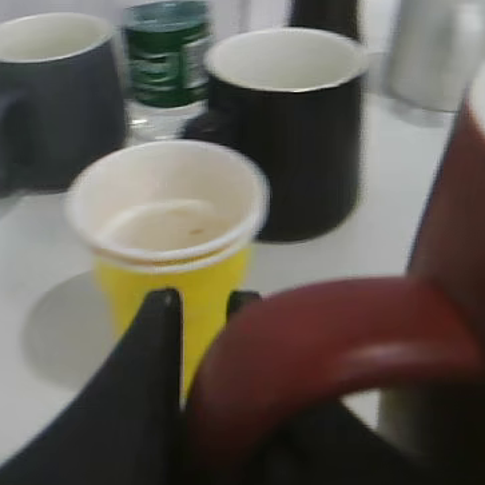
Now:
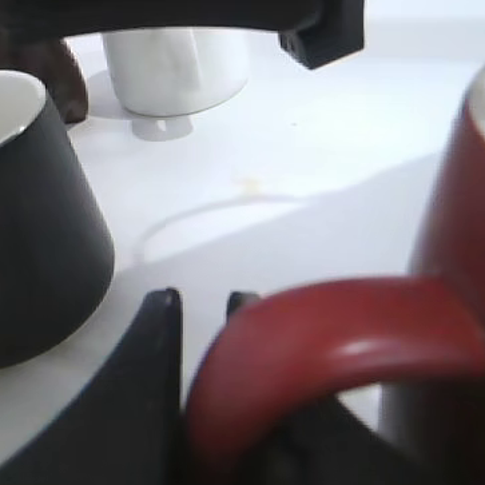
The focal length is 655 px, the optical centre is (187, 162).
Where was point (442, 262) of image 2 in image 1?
on the gripper
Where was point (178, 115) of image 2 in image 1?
[435, 109]
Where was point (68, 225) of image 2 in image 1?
[345, 159]
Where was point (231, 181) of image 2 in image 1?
hidden
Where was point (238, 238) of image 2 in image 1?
hidden
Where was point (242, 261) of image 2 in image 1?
hidden
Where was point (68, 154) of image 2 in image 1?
[362, 109]
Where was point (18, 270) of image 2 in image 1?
[302, 177]
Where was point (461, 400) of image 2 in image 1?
on the gripper
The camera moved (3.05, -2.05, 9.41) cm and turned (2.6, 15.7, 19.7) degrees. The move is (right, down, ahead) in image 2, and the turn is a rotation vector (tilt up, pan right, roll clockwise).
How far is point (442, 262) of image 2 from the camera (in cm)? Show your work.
In image 1: it moves with the camera, so can't triangulate
Depth by eye ≈ 7.7 cm
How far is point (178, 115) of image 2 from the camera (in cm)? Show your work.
In image 1: (435, 109)
Lens distortion: small
Without the rotation = (435, 109) rotated by (-2.6, -15.7, -19.7) degrees = (222, 95)
Shift in x = 222 − 178 = 44 px
Pixels from centre = 222 − 187 = 35 px
Depth = (focal length × move right − pixels from centre × move ahead) / shift = (655 × 3.05 − 35 × 9.41) / 44 = (1997.75 − 329.35) / 44 = 1668.4 / 44 = 37.9 cm
